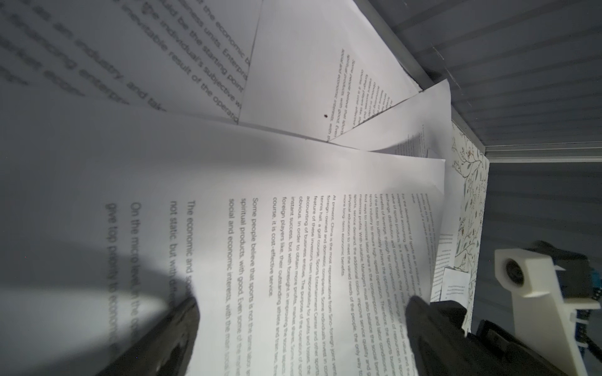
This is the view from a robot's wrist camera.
How far back from the lens is the spot at pixel (542, 233)?
(1) 93.5 centimeters
(2) 53.8 centimeters
(3) 162.5 centimeters

(2)

Is the gap between the camera and the spot at pixel (491, 116) smaller than 22 centimeters?
(1) No
(2) Yes

(1)

The spot at pixel (107, 239) is how far from the camera?
(1) 4.5 centimeters
(2) 7.3 centimeters

(2)

Under 9 centimeters from the camera, the spot at pixel (403, 22)?
(1) Yes
(2) No

(2)

Say how far the spot at pixel (164, 258) is from the spot at pixel (381, 313).
(1) 7.1 centimeters
(2) 28.8 centimeters
(3) 18.0 centimeters
(4) 11.3 centimeters

(3)

